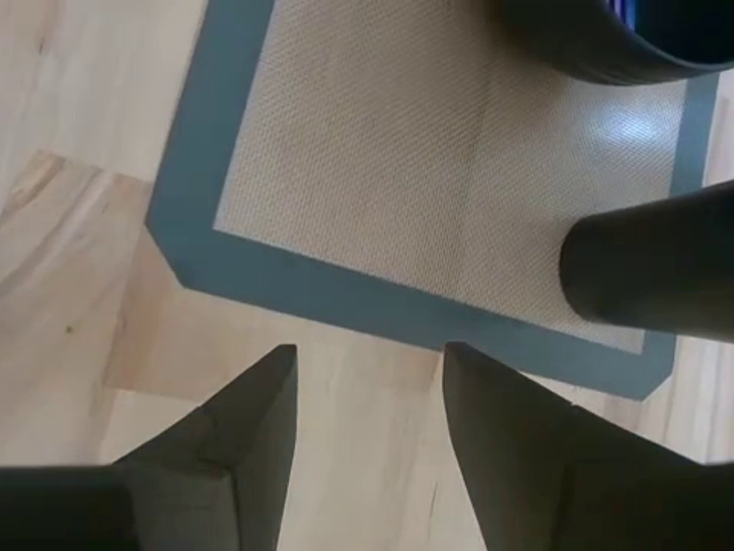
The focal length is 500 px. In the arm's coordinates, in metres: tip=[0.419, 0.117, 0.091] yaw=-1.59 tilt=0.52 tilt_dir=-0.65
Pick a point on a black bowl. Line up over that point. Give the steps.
Black bowl: at (696, 37)
Going straight down, the gripper lands at: (274, 336)
Offset right in the image: about 0.191 m
Offset up in the image: about 0.140 m
Image right, in the arm's axes = (cos(yaw), sin(yaw)) = (cos(-1.59), sin(-1.59)) = (-0.019, -1.000)
Image up, in the arm's axes = (-sin(yaw), cos(yaw)) = (1.000, -0.019)
Move = offset right * image right + offset up * image up = 0.191 * (-0.019, -1.000) + 0.140 * (1.000, -0.019) = (0.136, -0.194) m
Target = tip + move = (0.419, 0.117) + (0.136, -0.194) = (0.555, -0.077) m
Distance to move = sqrt(0.136^2 + (-0.194)^2) = 0.237 m
Lined up before the move (within 0.02 m)? 0.237 >= 0.02, so no
